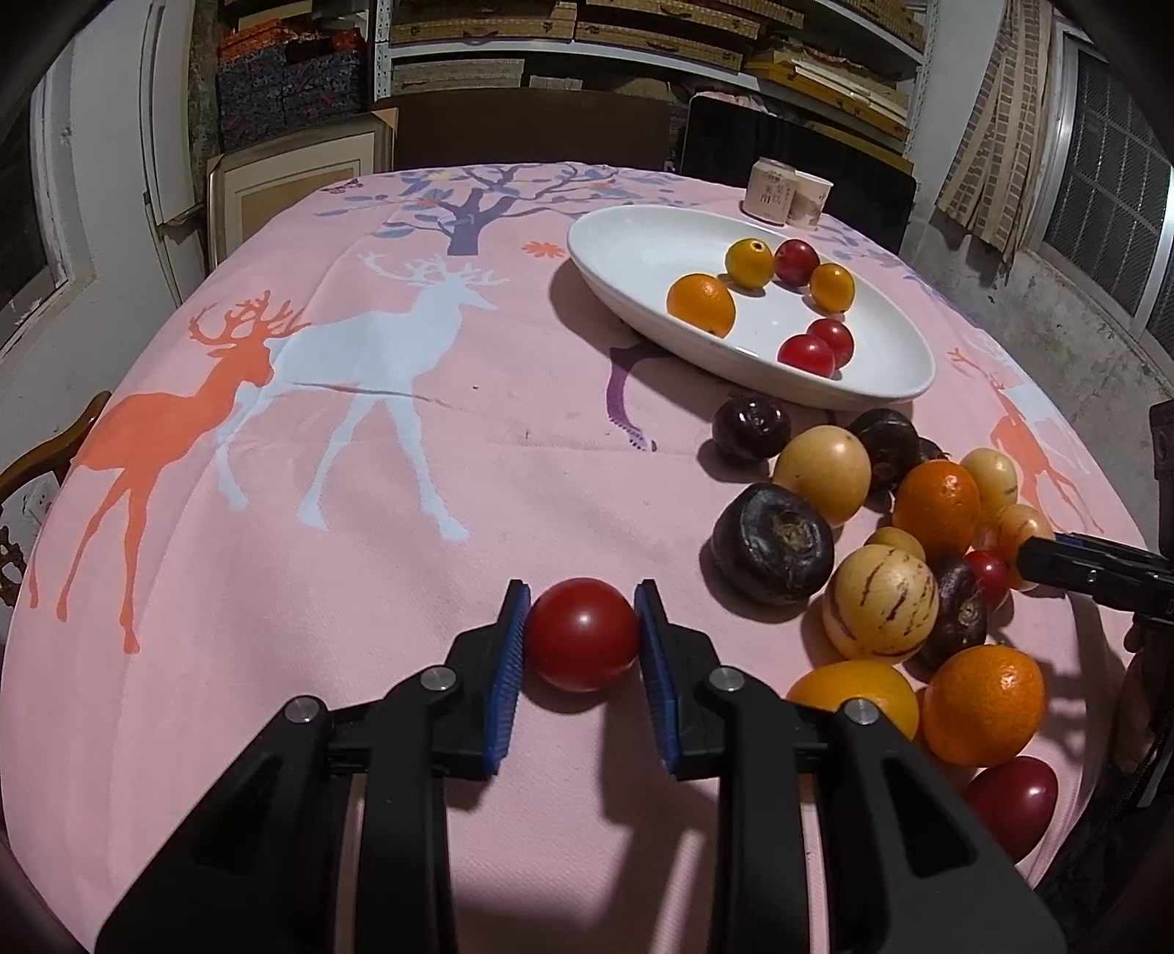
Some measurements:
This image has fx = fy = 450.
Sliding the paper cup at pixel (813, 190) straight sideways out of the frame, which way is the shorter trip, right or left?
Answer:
right
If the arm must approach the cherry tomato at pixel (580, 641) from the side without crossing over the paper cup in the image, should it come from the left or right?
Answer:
left
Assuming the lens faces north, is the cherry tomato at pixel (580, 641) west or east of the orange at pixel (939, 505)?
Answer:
west
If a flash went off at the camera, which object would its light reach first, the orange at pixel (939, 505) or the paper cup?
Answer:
the orange
